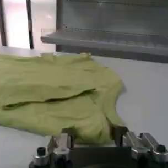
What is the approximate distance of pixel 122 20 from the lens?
1.369 metres

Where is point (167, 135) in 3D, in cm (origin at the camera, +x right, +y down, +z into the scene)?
(11.2, 6.9, 23.7)

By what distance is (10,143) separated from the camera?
0.695 ft

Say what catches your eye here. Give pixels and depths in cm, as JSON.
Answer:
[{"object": "shirt", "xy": [18, 87], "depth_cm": 33.0}]

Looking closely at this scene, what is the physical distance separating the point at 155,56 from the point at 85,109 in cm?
122.6

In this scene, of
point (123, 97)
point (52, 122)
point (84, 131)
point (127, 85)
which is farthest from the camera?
point (127, 85)

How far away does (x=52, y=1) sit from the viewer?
4.708 feet

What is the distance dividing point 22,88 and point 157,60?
125.8cm

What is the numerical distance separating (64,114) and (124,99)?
118 millimetres

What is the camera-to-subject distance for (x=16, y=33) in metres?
1.870

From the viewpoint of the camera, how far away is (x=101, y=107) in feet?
0.948

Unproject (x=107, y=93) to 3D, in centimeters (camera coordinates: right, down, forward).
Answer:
(4.4, 1.8, 33.3)

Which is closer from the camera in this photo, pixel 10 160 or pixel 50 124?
pixel 10 160

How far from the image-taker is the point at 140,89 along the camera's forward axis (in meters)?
0.369

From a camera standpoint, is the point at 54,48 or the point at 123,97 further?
the point at 54,48

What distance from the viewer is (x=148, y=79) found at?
420 millimetres

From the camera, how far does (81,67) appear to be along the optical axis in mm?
464

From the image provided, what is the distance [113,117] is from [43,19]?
138.4cm
